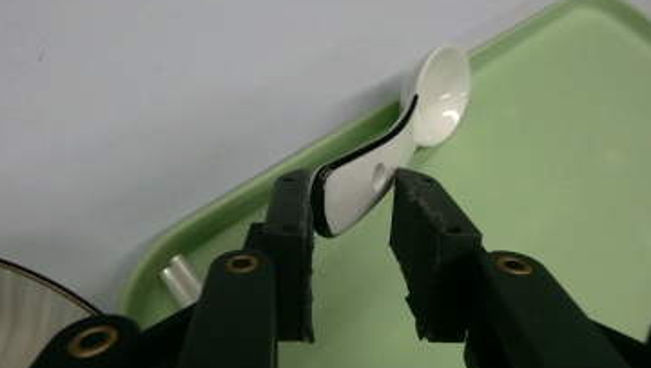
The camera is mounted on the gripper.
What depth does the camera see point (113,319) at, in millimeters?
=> Depth: 60 millimeters.
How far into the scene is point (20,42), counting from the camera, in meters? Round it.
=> Its depth is about 0.16 meters.
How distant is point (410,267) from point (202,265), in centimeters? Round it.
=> Close to 7 centimeters.
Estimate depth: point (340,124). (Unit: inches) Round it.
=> 7 inches from the camera.
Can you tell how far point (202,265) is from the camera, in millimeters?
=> 130 millimeters, roughly.
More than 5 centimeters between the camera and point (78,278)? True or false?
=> True.
